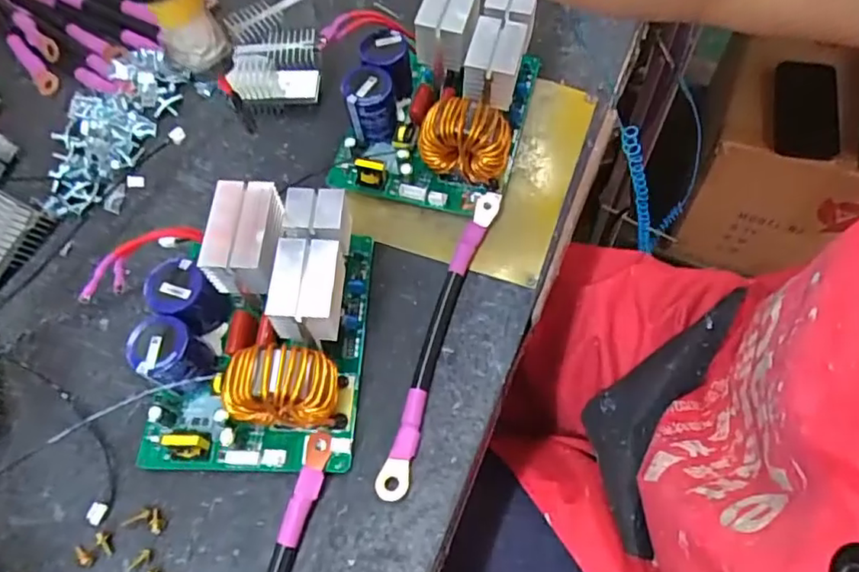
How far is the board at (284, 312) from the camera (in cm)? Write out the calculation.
Opposite edges: (253, 181), (253, 472)
Physical size ≈ 16.5 cm
Size in the image = 472 − 181 = 291 px
Focal length ≈ 610 px
Distance from the camera = focal length × physical size / size in the image = 610 × 16.5 / 291 = 34.6 cm
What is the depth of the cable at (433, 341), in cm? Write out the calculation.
Opposite edges: (490, 191), (386, 501)
Physical size ≈ 19.9 cm
Size in the image = √((490 − 386)² + (501 − 191)²) = 327 px
Distance from the camera = focal length × physical size / size in the image = 610 × 19.9 / 327 = 37.1 cm
